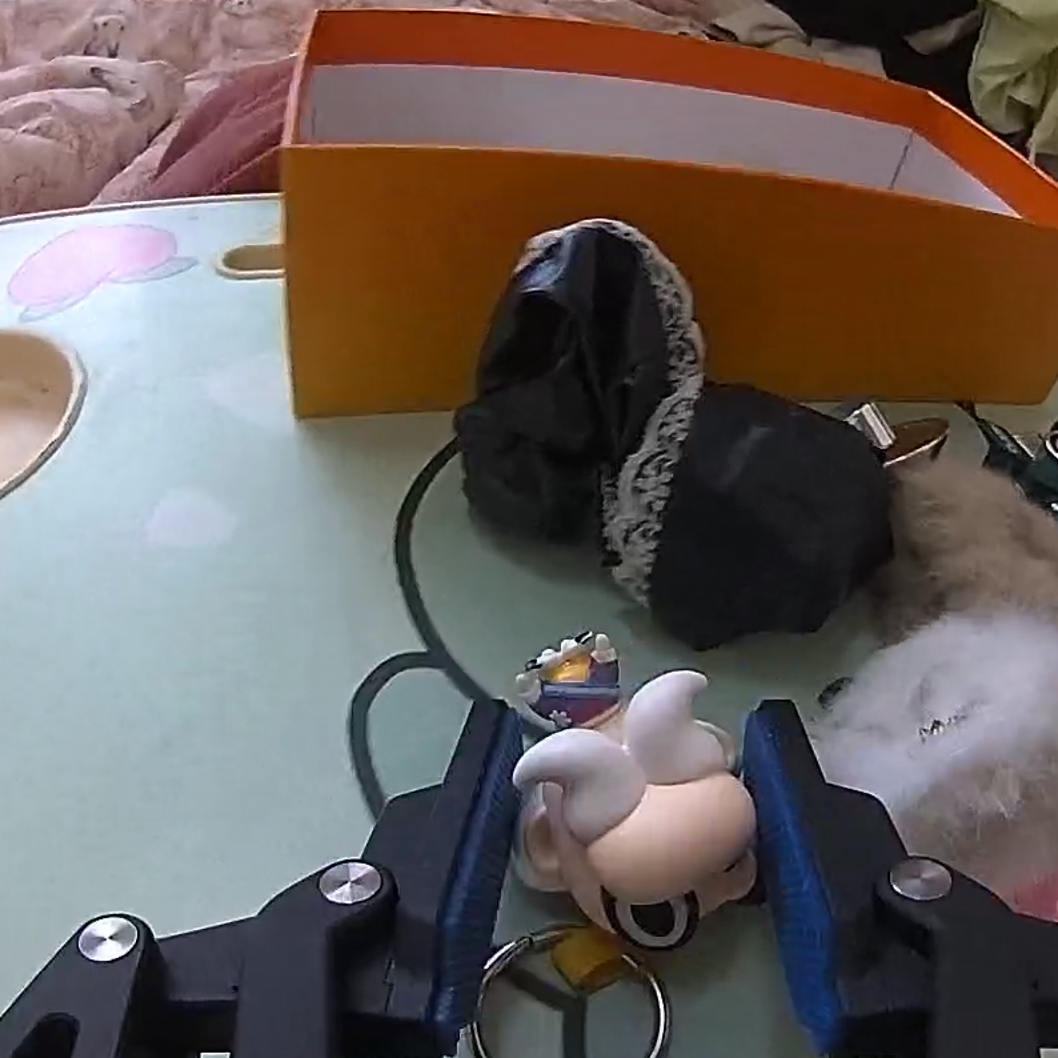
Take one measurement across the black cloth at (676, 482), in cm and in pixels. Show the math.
Real size ≈ 7.9 cm
Edge pixels: (493, 314), (827, 620)
Apparent size = √((827 - 493)² + (620 - 314)²) = 453 px
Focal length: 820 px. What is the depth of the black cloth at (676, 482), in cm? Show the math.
Distance from the camera = focal length × real size / apparent size = 820 × 7.9 / 453 = 14.3 cm
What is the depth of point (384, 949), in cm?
7.0
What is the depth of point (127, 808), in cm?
10.6
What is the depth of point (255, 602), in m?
0.140
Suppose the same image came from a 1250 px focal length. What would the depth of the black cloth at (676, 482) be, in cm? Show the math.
Distance from the camera = focal length × real size / apparent size = 1250 × 7.9 / 453 = 21.8 cm
